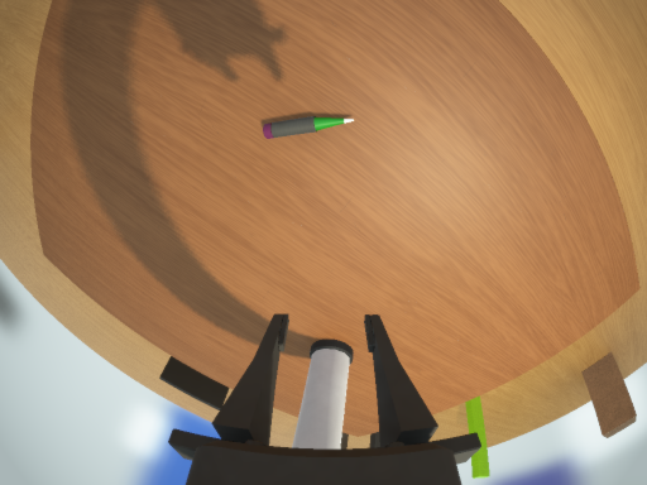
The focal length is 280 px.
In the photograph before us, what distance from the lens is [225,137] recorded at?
1.065 ft

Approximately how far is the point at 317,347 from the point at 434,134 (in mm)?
428

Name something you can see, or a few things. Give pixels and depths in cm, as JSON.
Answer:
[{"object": "marker", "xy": [300, 126], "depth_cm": 28.9}]

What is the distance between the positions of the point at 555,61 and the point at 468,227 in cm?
92.0

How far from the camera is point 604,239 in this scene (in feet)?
1.00

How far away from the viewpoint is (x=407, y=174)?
321 millimetres

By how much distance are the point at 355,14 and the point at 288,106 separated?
0.13m

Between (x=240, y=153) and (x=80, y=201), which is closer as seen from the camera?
(x=240, y=153)

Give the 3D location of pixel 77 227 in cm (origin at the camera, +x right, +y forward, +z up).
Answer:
(-58.1, 47.7, 3.4)

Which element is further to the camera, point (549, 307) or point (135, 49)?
point (549, 307)

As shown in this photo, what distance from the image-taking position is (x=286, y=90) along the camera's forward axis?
11.14 inches

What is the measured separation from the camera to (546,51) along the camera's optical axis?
583 millimetres

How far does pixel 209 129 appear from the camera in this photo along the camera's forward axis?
0.32 meters

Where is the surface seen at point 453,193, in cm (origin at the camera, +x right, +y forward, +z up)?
(16.4, 32.3, 6.2)

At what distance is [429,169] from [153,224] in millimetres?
446

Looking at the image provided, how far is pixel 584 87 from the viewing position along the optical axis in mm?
602

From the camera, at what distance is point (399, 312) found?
0.46 meters

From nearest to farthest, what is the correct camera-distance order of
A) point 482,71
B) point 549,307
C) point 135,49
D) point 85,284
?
point 482,71 < point 135,49 < point 549,307 < point 85,284
